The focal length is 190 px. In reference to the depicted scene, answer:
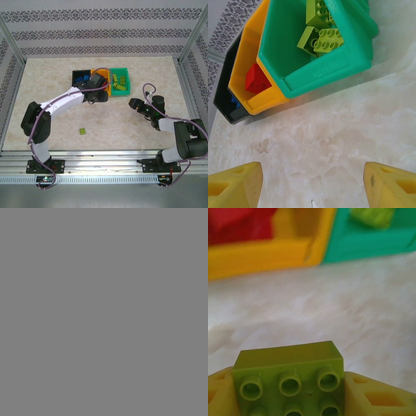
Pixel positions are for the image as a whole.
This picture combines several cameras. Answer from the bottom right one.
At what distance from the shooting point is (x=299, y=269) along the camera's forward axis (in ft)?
0.694

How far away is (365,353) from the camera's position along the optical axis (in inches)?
9.52

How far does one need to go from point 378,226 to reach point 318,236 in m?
0.099

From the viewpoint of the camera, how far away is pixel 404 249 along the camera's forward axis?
0.220 meters

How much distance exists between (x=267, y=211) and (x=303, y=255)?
0.056 meters

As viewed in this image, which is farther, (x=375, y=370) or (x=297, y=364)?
(x=375, y=370)

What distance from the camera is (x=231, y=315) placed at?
0.185m

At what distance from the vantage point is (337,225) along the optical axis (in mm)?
158

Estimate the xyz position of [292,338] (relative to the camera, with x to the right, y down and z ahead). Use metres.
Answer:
(-0.022, 0.029, 0.209)

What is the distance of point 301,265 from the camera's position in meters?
0.179

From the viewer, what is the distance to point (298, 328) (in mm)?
211

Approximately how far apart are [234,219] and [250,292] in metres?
0.078

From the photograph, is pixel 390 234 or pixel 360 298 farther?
pixel 360 298

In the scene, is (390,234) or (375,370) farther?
(375,370)

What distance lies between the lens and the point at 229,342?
0.185 meters

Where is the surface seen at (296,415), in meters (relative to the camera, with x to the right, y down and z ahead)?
(-0.007, 0.047, 0.086)

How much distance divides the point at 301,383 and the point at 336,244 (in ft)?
0.437
